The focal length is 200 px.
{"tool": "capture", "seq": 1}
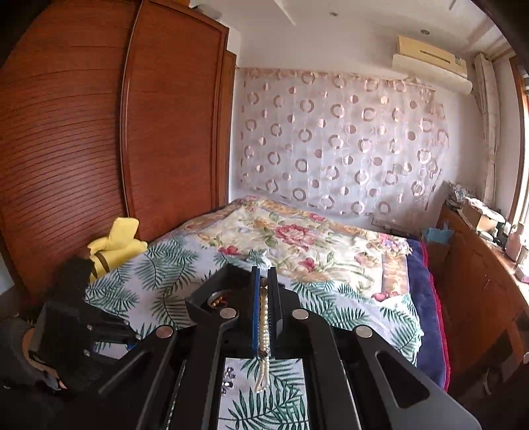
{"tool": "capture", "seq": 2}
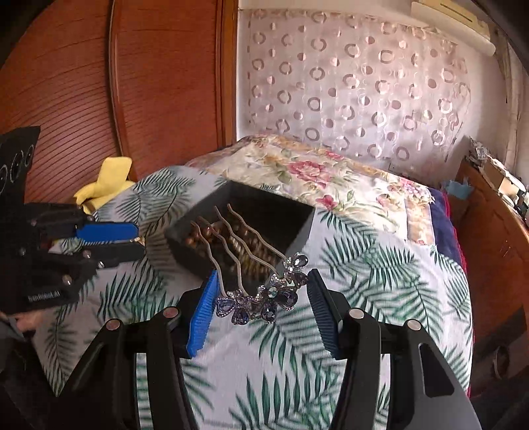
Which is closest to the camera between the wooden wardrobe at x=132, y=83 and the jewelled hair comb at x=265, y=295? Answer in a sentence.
That's the jewelled hair comb.
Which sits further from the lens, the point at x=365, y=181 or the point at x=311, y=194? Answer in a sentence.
The point at x=365, y=181 is the farther one.
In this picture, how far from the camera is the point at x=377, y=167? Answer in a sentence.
Its depth is about 5.8ft.
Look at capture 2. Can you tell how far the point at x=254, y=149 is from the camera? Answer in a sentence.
The point at x=254, y=149 sits about 3.9ft away.
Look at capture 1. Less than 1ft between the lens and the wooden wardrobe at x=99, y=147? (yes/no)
no
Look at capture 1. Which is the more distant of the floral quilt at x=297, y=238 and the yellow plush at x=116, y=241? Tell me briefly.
The floral quilt, by depth.
